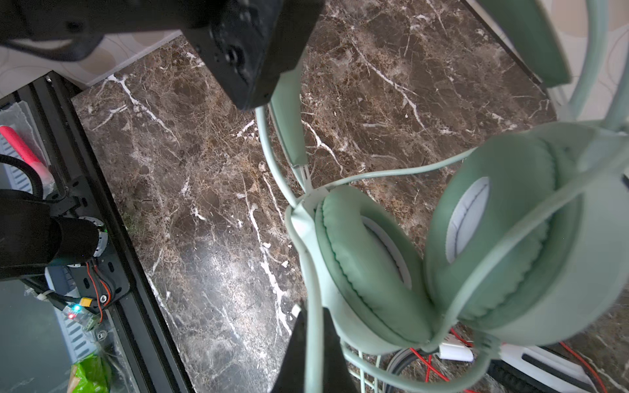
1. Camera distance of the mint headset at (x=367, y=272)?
11 centimeters
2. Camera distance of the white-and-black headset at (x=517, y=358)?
24 centimeters
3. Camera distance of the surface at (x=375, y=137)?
37 centimeters
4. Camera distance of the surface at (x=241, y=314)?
33 centimeters
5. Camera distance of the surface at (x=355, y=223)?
12 centimeters
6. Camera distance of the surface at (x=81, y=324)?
31 centimeters
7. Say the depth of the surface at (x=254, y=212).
35 centimeters
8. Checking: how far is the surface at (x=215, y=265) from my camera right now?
34 centimeters
